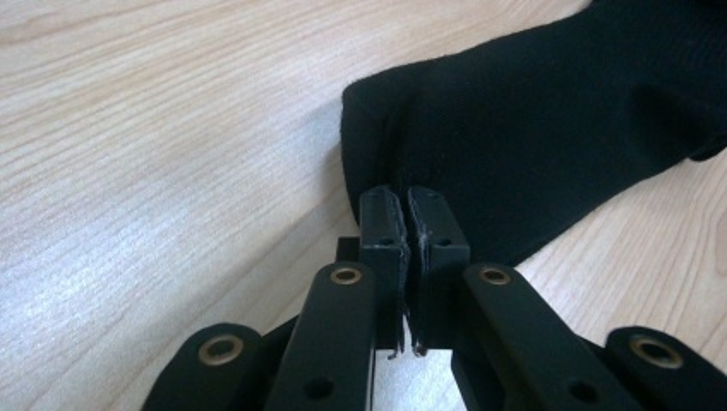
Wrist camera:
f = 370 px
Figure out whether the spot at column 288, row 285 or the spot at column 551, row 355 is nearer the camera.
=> the spot at column 551, row 355
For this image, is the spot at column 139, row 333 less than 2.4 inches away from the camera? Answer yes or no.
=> no
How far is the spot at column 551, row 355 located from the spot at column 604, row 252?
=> 4.3 inches
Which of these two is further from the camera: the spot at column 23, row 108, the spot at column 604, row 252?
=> the spot at column 604, row 252
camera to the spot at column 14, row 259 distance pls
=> 3.7 inches
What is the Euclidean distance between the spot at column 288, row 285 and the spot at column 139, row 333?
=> 1.6 inches
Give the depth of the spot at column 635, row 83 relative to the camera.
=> 6.7 inches
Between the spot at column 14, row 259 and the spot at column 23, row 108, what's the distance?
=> 1.8 inches
